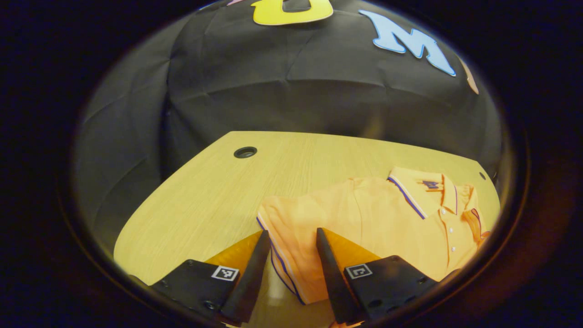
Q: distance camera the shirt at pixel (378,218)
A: ~15.1 cm.
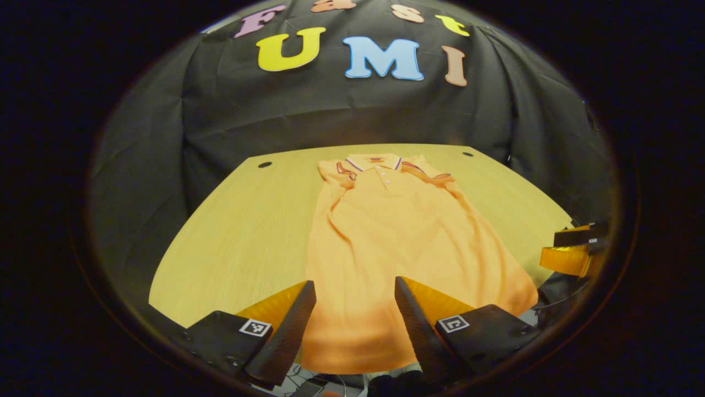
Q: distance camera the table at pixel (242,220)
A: ~32.8 cm.
